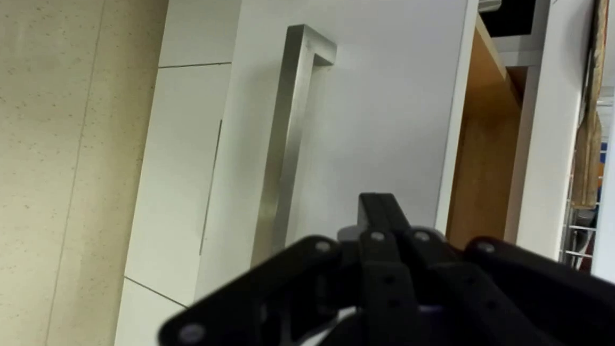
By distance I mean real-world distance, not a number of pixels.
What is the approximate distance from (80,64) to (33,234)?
35.7 centimetres

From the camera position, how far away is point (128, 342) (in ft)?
2.749

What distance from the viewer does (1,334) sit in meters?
0.744

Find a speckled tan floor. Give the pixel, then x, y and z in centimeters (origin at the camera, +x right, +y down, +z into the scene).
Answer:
(24, 160), at (-54.2, -2.4, 74.6)

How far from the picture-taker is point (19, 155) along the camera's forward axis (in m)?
0.738

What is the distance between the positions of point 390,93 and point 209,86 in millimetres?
611

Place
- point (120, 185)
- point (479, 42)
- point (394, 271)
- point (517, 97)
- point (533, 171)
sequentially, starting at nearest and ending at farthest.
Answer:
point (394, 271), point (479, 42), point (533, 171), point (517, 97), point (120, 185)

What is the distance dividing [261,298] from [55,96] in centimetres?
86.0

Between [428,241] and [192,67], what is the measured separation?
759mm

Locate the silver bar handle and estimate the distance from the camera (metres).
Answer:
[281,144], 0.204 metres

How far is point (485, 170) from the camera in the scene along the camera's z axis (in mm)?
623

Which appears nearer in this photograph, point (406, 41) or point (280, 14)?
point (406, 41)

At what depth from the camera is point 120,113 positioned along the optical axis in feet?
2.892

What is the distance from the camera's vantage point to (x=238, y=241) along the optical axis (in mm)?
250

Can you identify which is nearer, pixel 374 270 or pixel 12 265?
pixel 374 270

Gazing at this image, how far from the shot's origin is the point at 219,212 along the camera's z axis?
0.261 m

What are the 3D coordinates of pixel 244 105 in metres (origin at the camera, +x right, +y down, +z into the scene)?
(-0.043, -0.046, 0.267)

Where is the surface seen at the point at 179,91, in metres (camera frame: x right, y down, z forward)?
(-0.266, -0.169, 0.813)

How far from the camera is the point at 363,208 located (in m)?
0.153
